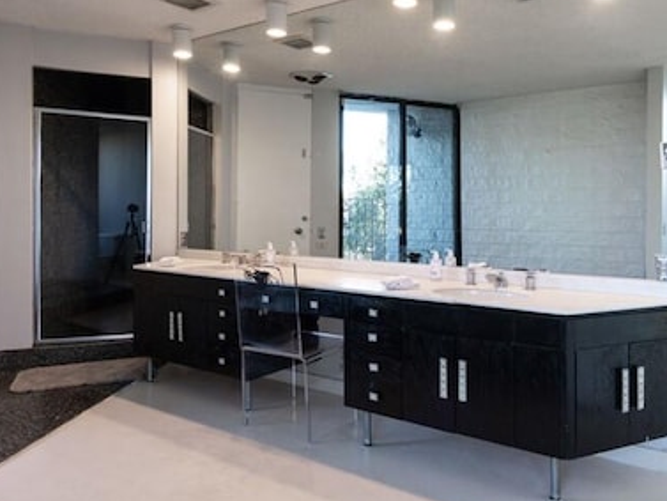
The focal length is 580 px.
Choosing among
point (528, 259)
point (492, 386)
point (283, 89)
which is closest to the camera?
point (492, 386)

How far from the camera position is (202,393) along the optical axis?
403cm

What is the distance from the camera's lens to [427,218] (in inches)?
139

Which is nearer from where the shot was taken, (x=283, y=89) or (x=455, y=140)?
(x=455, y=140)

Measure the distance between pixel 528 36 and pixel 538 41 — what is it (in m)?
0.07

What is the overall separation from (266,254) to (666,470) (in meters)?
2.86

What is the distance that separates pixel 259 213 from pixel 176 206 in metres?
0.85

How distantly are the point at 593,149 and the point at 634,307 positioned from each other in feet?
3.23

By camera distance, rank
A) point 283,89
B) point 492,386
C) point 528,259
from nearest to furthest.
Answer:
point 492,386 < point 528,259 < point 283,89

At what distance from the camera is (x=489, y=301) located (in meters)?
2.56

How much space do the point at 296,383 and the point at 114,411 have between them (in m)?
1.17

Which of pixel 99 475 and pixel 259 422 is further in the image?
pixel 259 422

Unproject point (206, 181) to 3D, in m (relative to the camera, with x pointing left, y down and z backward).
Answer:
(1.00, -0.55, -4.71)

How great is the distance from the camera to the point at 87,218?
196 inches

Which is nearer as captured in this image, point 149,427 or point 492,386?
point 492,386

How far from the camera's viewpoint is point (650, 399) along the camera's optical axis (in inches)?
93.7

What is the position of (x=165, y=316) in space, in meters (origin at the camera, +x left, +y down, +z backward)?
(1.14, 0.45, -4.08)

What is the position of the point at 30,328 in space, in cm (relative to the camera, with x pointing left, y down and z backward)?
(225, 58, -456)

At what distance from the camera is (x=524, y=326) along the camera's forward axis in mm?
2352

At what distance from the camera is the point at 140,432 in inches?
131

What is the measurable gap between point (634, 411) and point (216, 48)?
12.4ft

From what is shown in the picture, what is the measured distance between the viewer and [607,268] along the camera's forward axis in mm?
2801

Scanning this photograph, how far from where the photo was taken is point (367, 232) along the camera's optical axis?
3850mm
